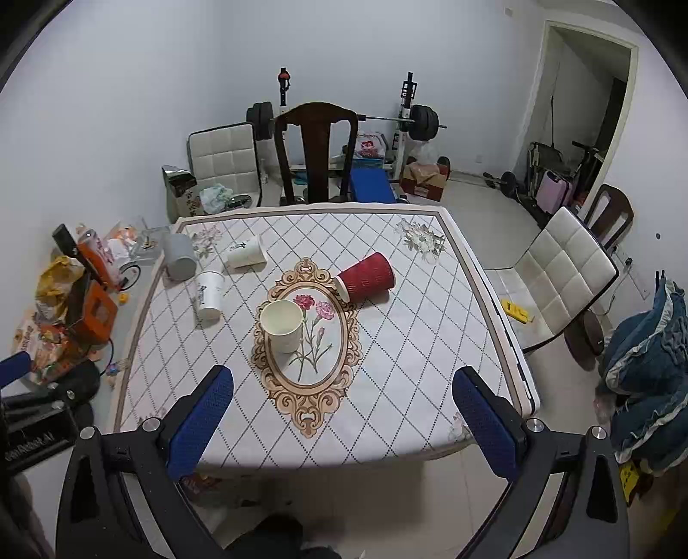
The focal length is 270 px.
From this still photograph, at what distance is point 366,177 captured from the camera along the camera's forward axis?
191.5 cm

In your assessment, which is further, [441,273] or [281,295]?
[441,273]

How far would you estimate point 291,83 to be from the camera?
68.63 inches

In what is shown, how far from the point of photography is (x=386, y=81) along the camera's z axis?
1.793 meters

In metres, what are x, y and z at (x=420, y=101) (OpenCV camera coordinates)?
(0.743, -1.799, 1.949)

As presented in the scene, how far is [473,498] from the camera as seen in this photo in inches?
32.03

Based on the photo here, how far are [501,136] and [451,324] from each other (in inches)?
113.34

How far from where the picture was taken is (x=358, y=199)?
1761 millimetres

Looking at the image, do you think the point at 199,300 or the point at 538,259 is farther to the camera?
the point at 538,259

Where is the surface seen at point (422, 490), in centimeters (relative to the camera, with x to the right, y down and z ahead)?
(34.9, 85.9, 86.7)

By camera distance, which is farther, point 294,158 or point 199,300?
point 294,158

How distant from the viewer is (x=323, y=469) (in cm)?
38.4

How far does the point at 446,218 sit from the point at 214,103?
6.212 ft

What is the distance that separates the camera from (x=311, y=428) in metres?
0.421

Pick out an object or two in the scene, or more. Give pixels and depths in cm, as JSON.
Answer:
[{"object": "red ribbed cup", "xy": [367, 277], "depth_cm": 55.5}, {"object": "white paper cup", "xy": [282, 325], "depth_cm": 45.0}, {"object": "dark wooden chair", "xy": [316, 155], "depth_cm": 126.4}, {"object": "white padded chair", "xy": [563, 275], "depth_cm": 82.6}, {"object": "grey mug", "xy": [177, 257], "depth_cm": 56.8}]

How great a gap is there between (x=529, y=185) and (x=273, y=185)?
2.827 m

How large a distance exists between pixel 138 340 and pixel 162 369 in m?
0.122

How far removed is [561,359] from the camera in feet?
4.118
